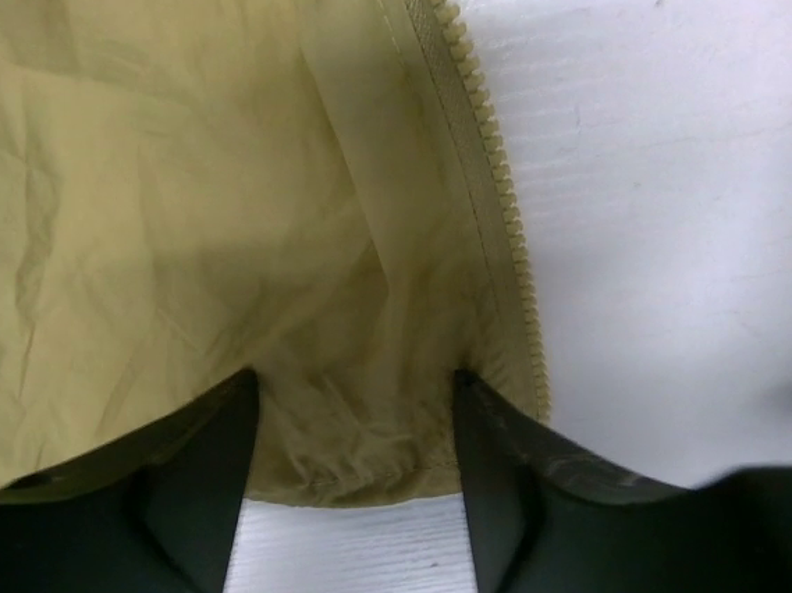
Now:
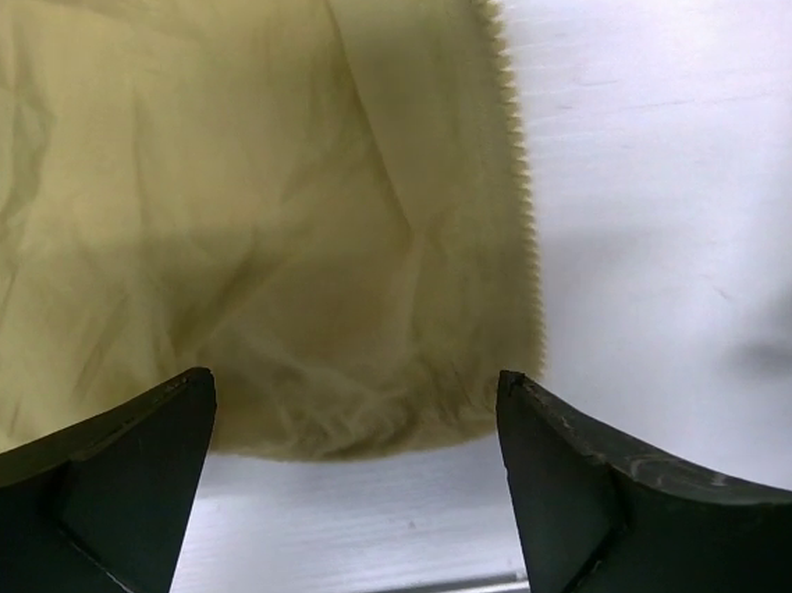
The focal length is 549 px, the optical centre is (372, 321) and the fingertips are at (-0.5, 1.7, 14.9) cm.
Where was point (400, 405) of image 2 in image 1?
[405, 448]
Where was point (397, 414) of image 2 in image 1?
[403, 457]
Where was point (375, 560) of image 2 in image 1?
out of view
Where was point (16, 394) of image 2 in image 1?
[39, 439]
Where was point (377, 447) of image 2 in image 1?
[386, 493]
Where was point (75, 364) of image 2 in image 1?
[96, 409]
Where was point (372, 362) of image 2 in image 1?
[375, 403]
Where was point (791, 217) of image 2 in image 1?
out of view
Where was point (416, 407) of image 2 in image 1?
[421, 450]
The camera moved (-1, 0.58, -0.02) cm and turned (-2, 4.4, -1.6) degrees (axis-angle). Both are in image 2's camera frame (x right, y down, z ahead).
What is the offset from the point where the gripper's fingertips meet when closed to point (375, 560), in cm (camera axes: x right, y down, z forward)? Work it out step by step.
Same point in image 1: out of view, so can't triangulate
Depth by eye ≈ 20.3 cm
Right of the camera = (x - centre x) × depth / focal length = (375 - 372) × 20.3 / 549 = 0.1 cm
Down from the camera = (y - centre y) × depth / focal length = (560 - 321) × 20.3 / 549 = 8.8 cm
From the fingertips = (right, down, depth) - fingertips = (0.1, 8.8, 20.3) - (-0.5, 1.7, 14.9) = (0.6, 7.1, 5.4) cm
Between the fingers? no
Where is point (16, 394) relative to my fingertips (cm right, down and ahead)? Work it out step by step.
Same point in image 1: (39, 439)
Lens distortion: small
With the camera's turn undone = (39, 439) rotated by (2, -4.4, 1.6) degrees = (-22, 414)
Shift in x = -22 - 16 = -38 px
Pixels from centre = -22 - 372 = -394 px
Depth = (focal length × move right - pixels from centre × move ahead) / shift = (549 × (-1) - (-394) × (-0.02)) / (-38) = (-549 - 7.88) / (-38) = -556.88 / (-38) = 14.7 cm
Right of the camera ≈ -9.7 cm
Down from the camera ≈ 2.0 cm
From the fingertips = (right, down, depth) - fingertips = (-9.7, 2.0, 14.7) - (-0.5, 1.7, 14.9) = (-9.2, 0.3, -0.2) cm
Between the fingers? no
